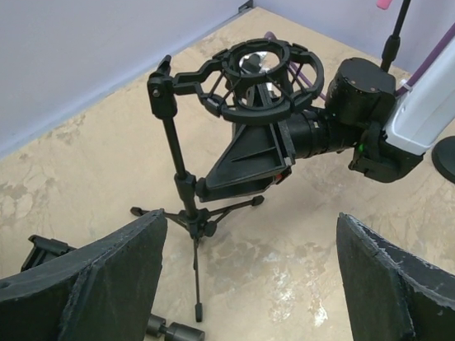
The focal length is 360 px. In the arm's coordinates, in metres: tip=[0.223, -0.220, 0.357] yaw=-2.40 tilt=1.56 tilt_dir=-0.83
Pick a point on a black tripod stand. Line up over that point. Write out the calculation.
Black tripod stand: at (194, 218)
Spot straight below the gripper: below the picture
Gap right in the picture ≈ -0.085 m
Gap up in the picture ≈ 0.159 m
Picture right, in the arm's axes = (cos(yaw), sin(yaw)) = (cos(-2.40), sin(-2.40)) = (-0.737, -0.675)
Picture up, in the arm's axes = (-sin(yaw), cos(yaw)) = (0.675, -0.737)
Move = gap right × picture right + gap up × picture up = -0.085 × (-0.737, -0.675) + 0.159 × (0.675, -0.737) = (0.170, -0.060) m
New position = tip + move = (0.223, -0.220) + (0.170, -0.060) = (0.393, -0.280) m
Distance to move = √(0.170² + (-0.060)²) = 0.180 m
Lined up to begin with (within 0.02 m)? 0.180 ≥ 0.02, so no
